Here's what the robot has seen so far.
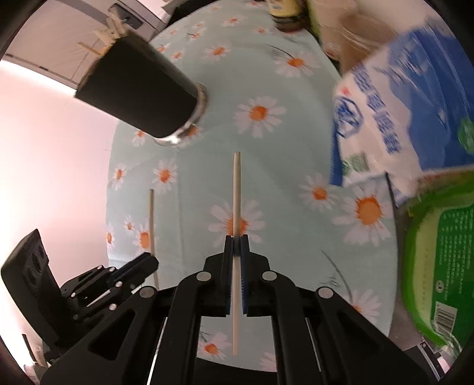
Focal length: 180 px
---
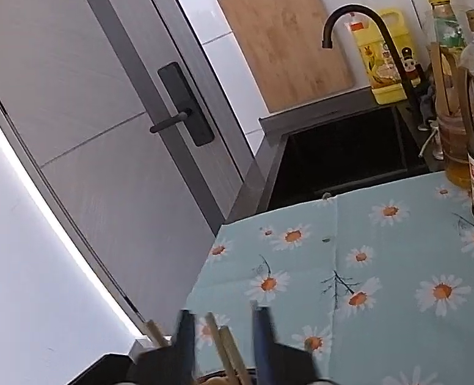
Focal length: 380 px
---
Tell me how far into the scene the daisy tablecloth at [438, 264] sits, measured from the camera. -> About 39.1 centimetres.
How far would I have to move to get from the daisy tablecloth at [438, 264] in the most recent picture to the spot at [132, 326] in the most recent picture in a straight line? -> About 172.6 centimetres.
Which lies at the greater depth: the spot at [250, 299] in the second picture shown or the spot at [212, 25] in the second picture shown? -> The spot at [212, 25] in the second picture shown.
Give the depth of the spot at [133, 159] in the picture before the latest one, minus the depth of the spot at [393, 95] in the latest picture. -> -59.8 centimetres.
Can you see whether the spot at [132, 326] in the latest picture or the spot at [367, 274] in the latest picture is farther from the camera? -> The spot at [132, 326] in the latest picture.
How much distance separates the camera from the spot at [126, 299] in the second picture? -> About 171.7 centimetres.
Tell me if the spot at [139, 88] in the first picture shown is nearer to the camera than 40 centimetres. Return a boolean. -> True
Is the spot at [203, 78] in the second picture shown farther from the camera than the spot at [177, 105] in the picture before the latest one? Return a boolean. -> True
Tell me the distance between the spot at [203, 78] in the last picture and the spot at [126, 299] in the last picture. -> About 114.8 centimetres.
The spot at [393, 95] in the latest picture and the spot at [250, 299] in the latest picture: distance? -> About 69.1 centimetres.
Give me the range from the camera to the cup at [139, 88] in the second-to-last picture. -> About 15.5 centimetres.
